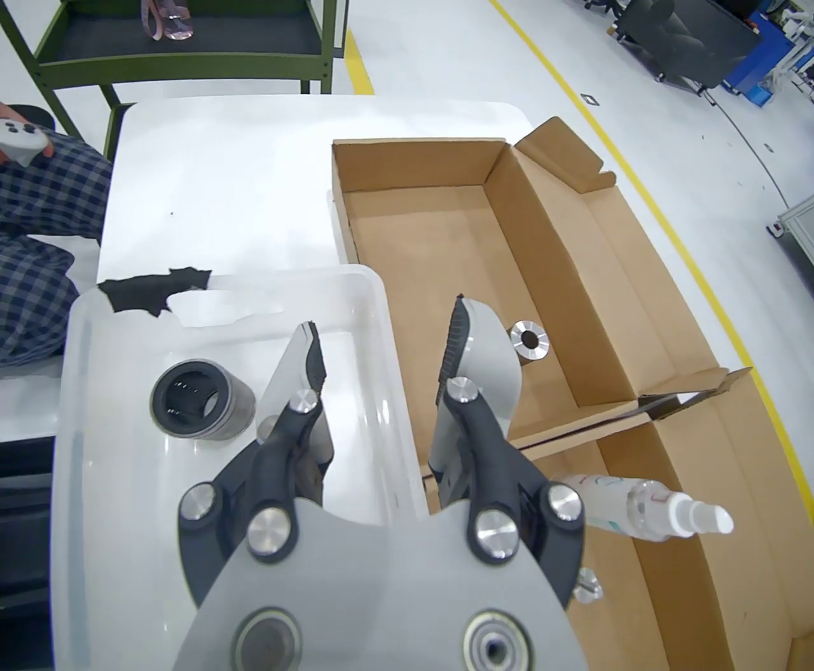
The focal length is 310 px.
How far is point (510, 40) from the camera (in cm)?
205.6
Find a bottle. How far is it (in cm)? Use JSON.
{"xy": [637, 501], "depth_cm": 19.0}
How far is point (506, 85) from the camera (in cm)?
175.3
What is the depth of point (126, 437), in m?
0.239
